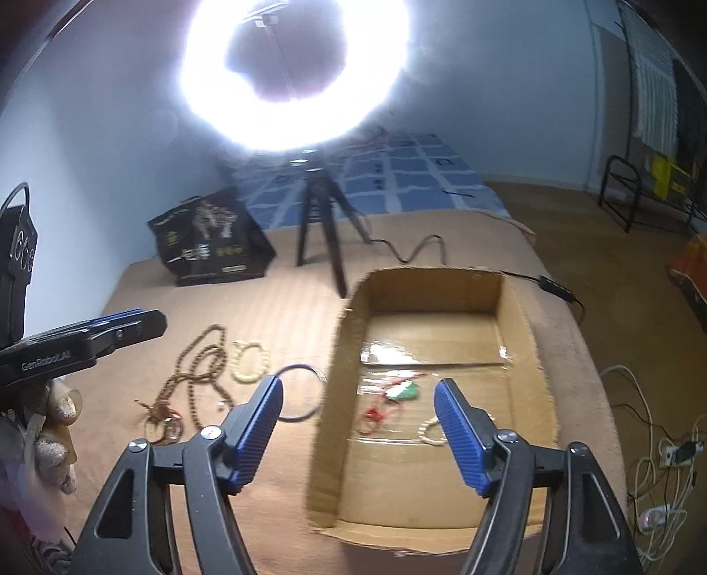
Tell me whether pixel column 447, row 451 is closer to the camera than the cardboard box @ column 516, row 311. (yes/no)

Yes

